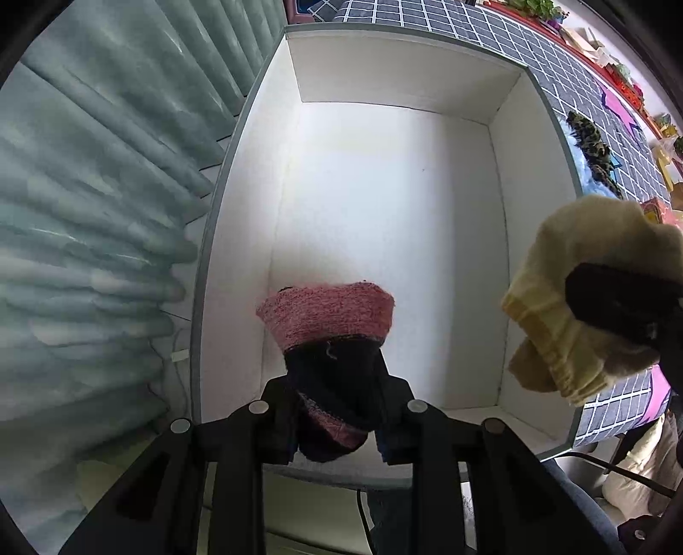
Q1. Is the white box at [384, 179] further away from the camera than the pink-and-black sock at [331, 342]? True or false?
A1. True.

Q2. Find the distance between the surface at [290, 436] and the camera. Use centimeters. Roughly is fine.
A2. Depth: 7cm.

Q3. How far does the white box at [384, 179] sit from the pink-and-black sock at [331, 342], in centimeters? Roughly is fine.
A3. The distance is about 17cm.

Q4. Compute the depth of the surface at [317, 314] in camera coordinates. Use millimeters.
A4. It's 88mm away.

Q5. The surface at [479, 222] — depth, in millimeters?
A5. Its depth is about 196mm.

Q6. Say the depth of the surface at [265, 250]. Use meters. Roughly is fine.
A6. Depth: 0.19m.

